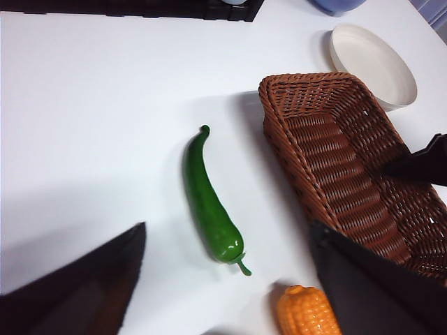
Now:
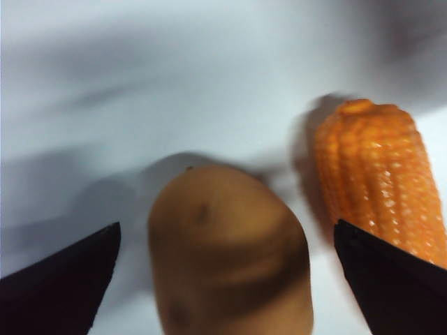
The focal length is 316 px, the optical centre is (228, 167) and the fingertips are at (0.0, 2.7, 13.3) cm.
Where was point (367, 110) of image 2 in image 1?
[301, 291]
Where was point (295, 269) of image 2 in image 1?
out of view
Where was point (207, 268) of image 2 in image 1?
out of view
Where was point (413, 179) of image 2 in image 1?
[331, 326]
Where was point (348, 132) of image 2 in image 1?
[295, 306]
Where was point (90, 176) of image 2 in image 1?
out of view
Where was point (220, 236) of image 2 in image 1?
out of view
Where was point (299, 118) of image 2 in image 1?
[265, 297]
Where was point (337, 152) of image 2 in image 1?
[292, 317]
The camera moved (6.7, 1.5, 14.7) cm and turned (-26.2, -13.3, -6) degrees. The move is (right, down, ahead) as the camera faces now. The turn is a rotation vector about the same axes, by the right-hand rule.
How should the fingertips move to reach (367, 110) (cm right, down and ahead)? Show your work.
Match in image 1: (301, 291)
Lens distortion: small
With the camera's turn undone = (301, 291) rotated by (26.2, 13.3, 6) degrees = (370, 155)
Shift in y = 155 - 110 = 45 px
Pixels from centre = 155 - 167 = -12 px
Depth = (focal length × move down - pixels from centre × move ahead) / shift = (316 × 1.5 - (-12) × 14.7) / 45 = (474 - (-176.4)) / 45 = 650.4 / 45 = 14.5 cm
Right of the camera = (x - centre x) × depth / focal length = (367 - 228) × 14.5 / 316 = 6.4 cm
Down from the camera = (y - centre y) × depth / focal length = (110 - 167) × 14.5 / 316 = -2.6 cm
From the fingertips = (right, down, depth) - fingertips = (6.4, -2.6, 14.5) - (0.0, 2.7, 13.3) = (6.4, -5.3, 1.2) cm
Between the fingers? no
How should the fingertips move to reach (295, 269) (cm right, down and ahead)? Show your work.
Match in image 1: out of view, so can't triangulate
Estimated depth ≈ 12.3 cm
Right of the camera = (x - centre x) × depth / focal length = (295 - 228) × 12.3 / 316 = 2.6 cm
Down from the camera = (y - centre y) × depth / focal length = (269 - 167) × 12.3 / 316 = 4.0 cm
From the fingertips = (right, down, depth) - fingertips = (2.6, 4.0, 12.3) - (0.0, 2.7, 13.3) = (2.6, 1.3, -1.0) cm
Between the fingers? maybe
